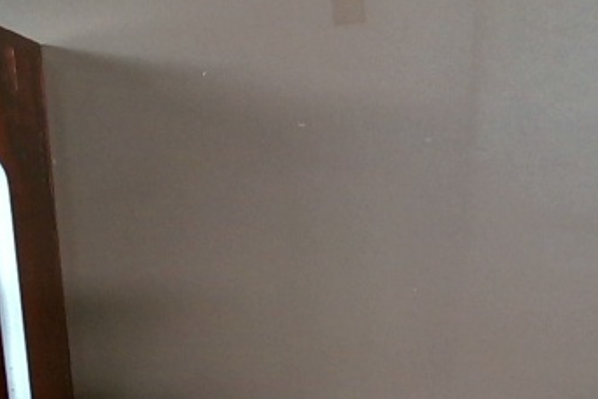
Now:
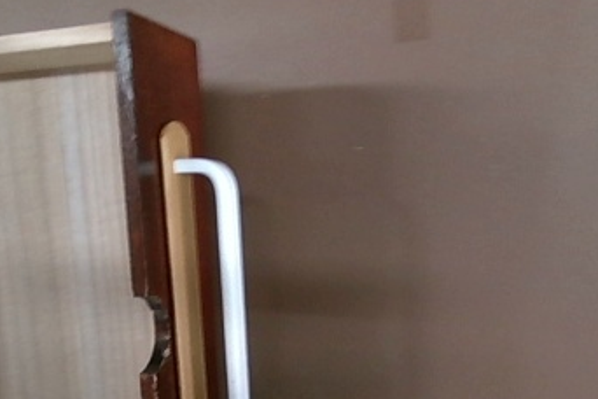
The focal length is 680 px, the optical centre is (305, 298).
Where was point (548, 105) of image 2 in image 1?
[470, 84]
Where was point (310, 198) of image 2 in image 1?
[254, 172]
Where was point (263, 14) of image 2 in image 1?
out of view
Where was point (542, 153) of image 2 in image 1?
[467, 125]
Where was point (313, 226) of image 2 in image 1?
[258, 199]
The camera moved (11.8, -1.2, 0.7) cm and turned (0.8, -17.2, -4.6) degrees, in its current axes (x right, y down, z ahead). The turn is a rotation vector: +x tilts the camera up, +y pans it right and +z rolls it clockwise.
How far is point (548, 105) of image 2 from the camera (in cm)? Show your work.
Same point in image 1: (470, 84)
Lens distortion: small
With the camera's turn undone = (470, 84) rotated by (-0.8, 17.2, 4.6) degrees = (729, 91)
Parallax in x = 729 - 548 = 181 px
Pixels from centre = 729 - 305 = 424 px
Depth = (focal length * move right - pixels from centre * move ahead) / parallax = (680 * 11.8 - 424 * 0.7) / 181 = (8024 - 296.8) / 181 = 7727.2 / 181 = 42.7 cm
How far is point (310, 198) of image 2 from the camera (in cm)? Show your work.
Same point in image 1: (254, 172)
Lens distortion: small
With the camera's turn undone = (254, 172) rotated by (-0.8, 17.2, 4.6) degrees = (471, 183)
Parallax in x = 471 - 310 = 161 px
Pixels from centre = 471 - 305 = 166 px
Depth = (focal length * move right - pixels from centre * move ahead) / parallax = (680 * 11.8 - 166 * 0.7) / 161 = (8024 - 116.2) / 161 = 7907.8 / 161 = 49.1 cm
